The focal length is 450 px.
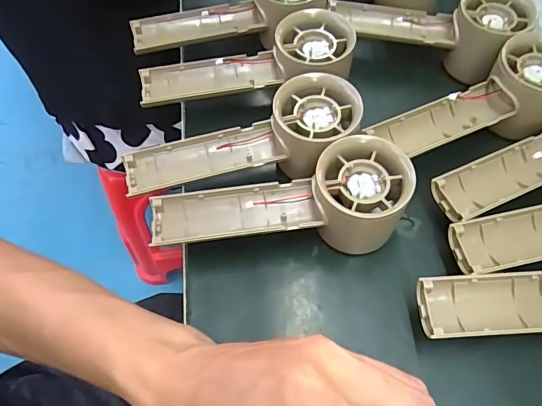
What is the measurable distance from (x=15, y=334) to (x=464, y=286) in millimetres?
265

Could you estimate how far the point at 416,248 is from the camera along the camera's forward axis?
292 mm

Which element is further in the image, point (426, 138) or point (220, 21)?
point (220, 21)

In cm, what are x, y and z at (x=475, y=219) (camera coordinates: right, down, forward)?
(12.5, 1.0, 26.7)

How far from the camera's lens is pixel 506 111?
308 millimetres

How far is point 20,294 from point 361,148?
0.22 meters

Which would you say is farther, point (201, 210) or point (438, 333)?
point (201, 210)

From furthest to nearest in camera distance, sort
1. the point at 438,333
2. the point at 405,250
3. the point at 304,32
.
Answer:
1. the point at 304,32
2. the point at 405,250
3. the point at 438,333

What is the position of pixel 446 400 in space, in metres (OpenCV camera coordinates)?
(0.102, 0.114, 0.254)

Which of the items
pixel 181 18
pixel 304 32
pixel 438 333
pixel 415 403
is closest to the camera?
pixel 415 403

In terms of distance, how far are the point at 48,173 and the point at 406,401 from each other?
130.1 cm

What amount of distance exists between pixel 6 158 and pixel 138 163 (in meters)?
1.20

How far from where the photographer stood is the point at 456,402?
0.830ft

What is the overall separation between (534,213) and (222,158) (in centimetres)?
20.4

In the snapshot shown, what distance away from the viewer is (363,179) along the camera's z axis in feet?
0.88

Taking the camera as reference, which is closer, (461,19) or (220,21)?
(461,19)

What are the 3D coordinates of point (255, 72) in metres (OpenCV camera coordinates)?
(-0.012, -0.100, 0.344)

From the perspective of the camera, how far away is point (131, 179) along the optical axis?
0.30m

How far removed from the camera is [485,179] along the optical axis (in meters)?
0.29

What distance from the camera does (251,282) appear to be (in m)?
0.29

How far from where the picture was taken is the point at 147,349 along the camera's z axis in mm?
230

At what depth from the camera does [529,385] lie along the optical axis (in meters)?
0.25

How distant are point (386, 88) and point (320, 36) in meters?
0.10
